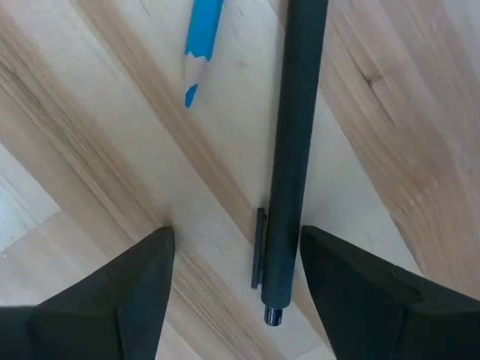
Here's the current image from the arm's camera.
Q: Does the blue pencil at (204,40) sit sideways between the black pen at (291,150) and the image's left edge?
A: Yes
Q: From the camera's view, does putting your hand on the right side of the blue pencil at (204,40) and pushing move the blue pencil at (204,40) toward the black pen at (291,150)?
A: No
